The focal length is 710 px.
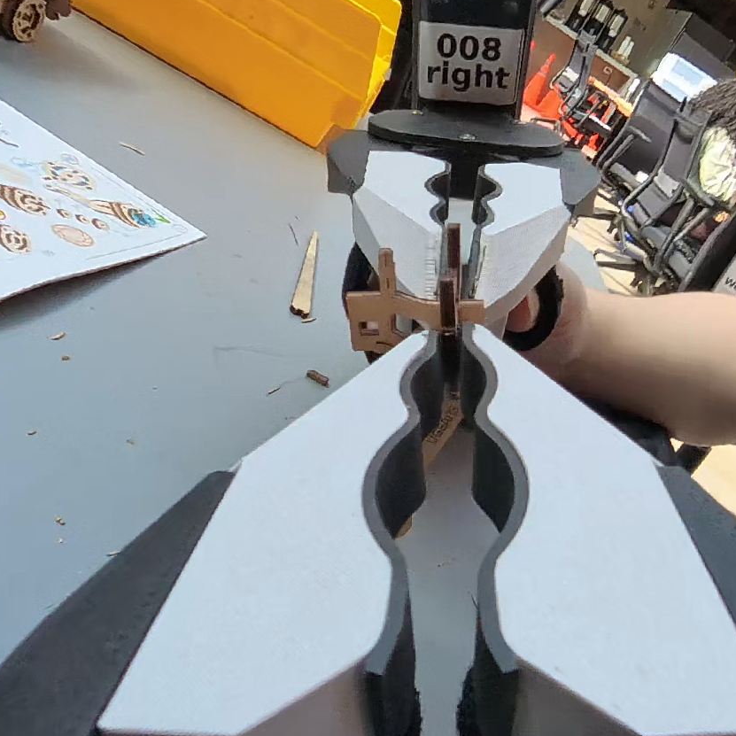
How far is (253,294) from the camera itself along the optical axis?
1.092 feet

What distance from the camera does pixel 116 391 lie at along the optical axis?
0.24 m

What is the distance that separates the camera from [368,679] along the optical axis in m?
0.07

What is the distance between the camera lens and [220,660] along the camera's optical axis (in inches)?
2.84

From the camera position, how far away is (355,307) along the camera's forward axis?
0.15 m

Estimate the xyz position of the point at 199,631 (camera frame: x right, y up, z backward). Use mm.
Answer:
(-17, -27, -76)

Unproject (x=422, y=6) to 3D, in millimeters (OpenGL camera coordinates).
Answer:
(22, 129, -261)

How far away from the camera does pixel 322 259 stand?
0.40 m

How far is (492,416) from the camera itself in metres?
0.10

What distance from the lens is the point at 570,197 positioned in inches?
8.30

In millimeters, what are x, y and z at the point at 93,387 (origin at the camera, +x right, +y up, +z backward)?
(-83, -7, -236)

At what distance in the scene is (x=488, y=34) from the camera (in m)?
0.26
